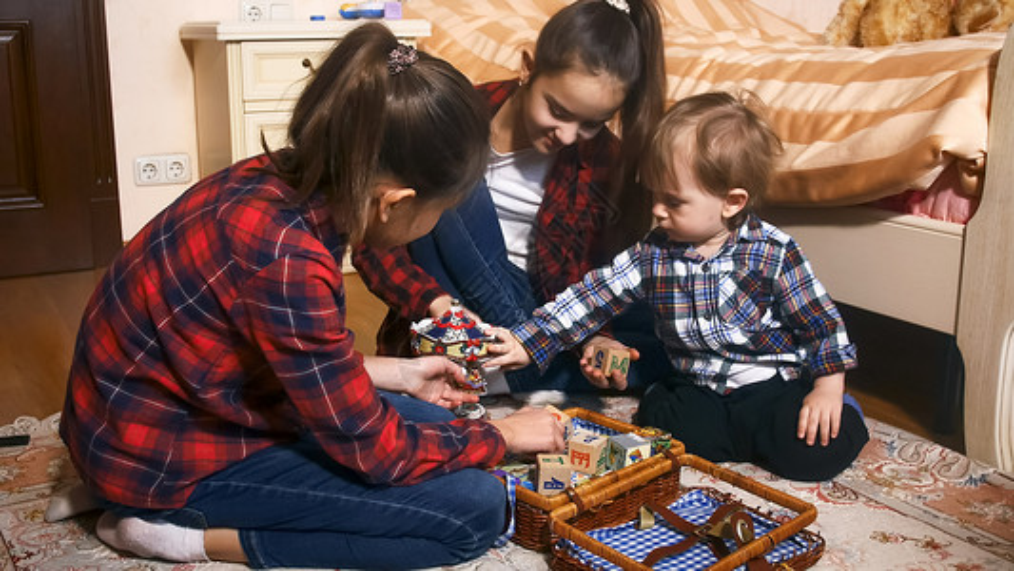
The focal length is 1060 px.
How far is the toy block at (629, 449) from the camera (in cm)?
145.9
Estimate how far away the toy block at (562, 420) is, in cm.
149.5
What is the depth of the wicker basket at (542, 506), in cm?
136.0
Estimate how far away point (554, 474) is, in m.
1.382
